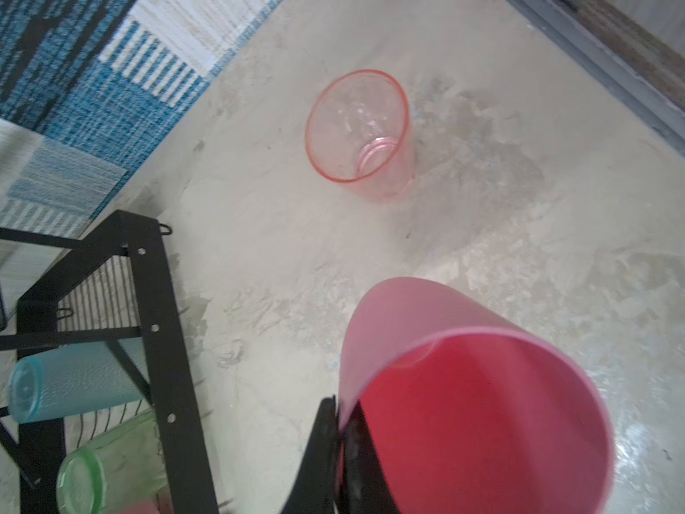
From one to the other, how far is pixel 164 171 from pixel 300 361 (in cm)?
35.4

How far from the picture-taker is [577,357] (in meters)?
0.221

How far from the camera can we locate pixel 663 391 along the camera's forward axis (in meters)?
0.201

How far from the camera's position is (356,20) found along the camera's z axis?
336mm

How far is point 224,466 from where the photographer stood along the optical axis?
1.109 ft

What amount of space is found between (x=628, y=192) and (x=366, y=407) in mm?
248

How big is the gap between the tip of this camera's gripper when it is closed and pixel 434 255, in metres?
0.204

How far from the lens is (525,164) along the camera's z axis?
250mm

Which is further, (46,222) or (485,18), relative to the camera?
(46,222)

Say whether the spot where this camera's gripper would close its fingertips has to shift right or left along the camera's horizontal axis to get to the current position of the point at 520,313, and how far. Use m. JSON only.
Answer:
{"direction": "right", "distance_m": 0.148}

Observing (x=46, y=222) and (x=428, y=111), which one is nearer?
(x=428, y=111)

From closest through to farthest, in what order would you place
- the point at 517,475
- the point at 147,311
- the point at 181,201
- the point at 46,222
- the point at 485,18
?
1. the point at 517,475
2. the point at 485,18
3. the point at 147,311
4. the point at 181,201
5. the point at 46,222

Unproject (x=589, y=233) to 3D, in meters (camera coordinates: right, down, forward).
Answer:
(0.192, -0.017, 0.227)

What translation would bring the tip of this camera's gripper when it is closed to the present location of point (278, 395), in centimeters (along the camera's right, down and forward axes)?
(-6.8, 9.4, 22.5)

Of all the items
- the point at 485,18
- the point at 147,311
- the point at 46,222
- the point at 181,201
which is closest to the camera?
the point at 485,18

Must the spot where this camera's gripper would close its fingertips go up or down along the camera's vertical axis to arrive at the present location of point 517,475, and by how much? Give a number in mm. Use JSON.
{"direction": "down", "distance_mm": 23}

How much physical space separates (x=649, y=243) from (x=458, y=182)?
140 mm

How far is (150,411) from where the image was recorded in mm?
327

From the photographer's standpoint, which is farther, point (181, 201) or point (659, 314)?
point (181, 201)

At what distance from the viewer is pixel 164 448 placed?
288 mm

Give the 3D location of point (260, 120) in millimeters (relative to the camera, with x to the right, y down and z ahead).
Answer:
(-109, -169, 379)

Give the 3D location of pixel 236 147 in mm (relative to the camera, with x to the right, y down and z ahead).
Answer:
(-145, -140, 391)

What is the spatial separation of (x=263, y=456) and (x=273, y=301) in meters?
0.158

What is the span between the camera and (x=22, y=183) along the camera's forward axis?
0.443 meters

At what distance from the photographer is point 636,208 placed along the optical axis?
8.55 inches

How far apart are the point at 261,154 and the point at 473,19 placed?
26.6 centimetres

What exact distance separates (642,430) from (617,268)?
0.105 meters
